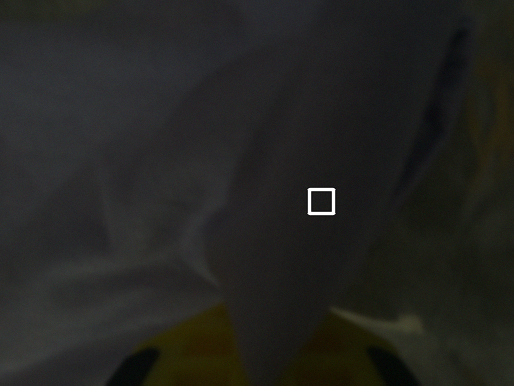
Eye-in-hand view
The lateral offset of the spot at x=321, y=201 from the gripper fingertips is 0.015 meters to the right.
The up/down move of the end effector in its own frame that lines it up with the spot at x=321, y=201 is 0.037 meters up.
